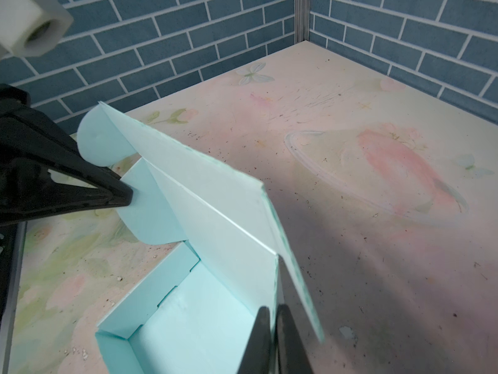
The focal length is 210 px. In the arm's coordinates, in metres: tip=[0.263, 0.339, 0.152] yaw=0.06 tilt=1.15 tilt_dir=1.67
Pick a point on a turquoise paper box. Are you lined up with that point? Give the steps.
Turquoise paper box: pixel (179, 326)
Going straight down, the gripper lands at: (282, 350)
Gap right in the picture: about -0.106 m
Gap up in the picture: about 0.020 m
Picture right, in the arm's axes = (cos(yaw), sin(yaw)) = (cos(0.06), sin(0.06)) = (0.998, 0.060)
Picture up, in the arm's axes = (-sin(yaw), cos(yaw)) = (-0.060, 0.998)
Move = gap right * picture right + gap up * picture up = -0.106 * (0.998, 0.060) + 0.020 * (-0.060, 0.998) = (-0.107, 0.014) m
Goal = tip + move = (0.263, 0.339) + (-0.107, 0.014) = (0.156, 0.353) m
Distance to move = sqrt((-0.107)^2 + 0.014^2) = 0.108 m
Lined up (within 0.02 m)? 0.108 >= 0.02, so no
